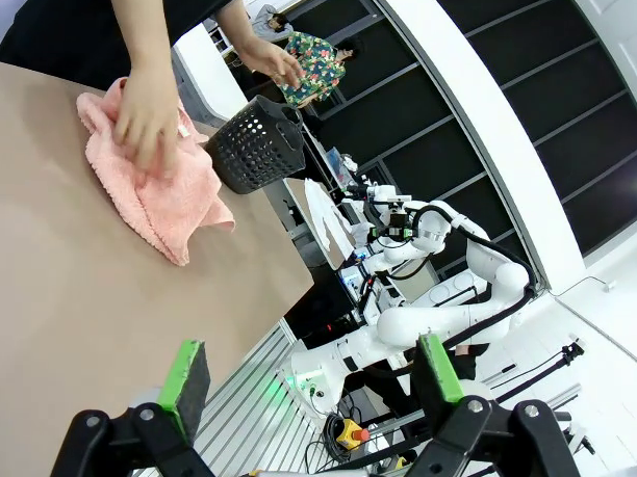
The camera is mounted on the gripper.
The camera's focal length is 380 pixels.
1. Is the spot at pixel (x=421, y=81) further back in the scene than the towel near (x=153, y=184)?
yep
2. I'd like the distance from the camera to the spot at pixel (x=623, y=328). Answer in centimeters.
260.6 centimeters
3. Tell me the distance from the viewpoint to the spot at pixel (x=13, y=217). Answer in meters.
0.335 meters
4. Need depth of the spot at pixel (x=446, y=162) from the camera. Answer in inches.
183.4 inches
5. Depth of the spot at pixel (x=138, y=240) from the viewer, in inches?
21.5 inches
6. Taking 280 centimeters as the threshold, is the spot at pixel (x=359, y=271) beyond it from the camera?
nope
